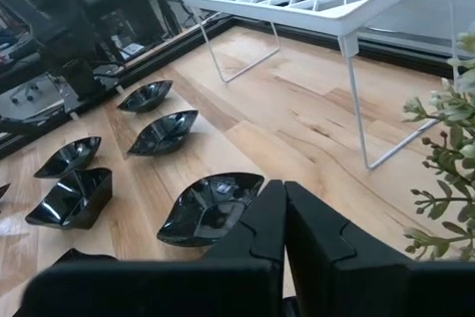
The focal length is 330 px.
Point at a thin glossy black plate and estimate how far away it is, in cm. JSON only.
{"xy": [210, 205], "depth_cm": 30.9}
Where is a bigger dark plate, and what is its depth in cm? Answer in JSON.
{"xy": [68, 210], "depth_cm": 41.0}
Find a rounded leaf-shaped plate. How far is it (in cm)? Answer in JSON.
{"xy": [73, 156], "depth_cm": 51.9}
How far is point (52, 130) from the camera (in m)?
0.692
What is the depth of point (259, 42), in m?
0.656
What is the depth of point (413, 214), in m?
0.258
